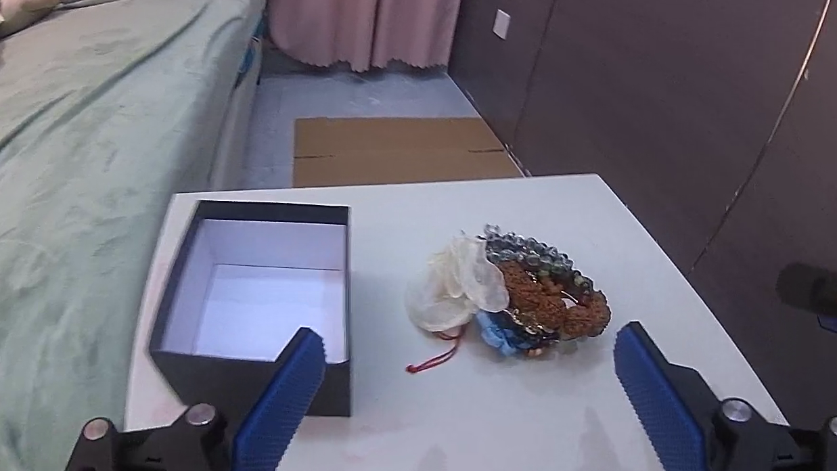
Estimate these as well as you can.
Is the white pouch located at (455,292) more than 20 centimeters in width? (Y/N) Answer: N.
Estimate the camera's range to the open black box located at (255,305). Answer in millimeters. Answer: About 243 millimeters.
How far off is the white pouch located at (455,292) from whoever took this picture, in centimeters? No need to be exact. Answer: About 27 centimeters.
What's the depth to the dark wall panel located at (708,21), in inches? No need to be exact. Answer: About 24 inches.
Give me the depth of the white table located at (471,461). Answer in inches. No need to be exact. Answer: About 8 inches.
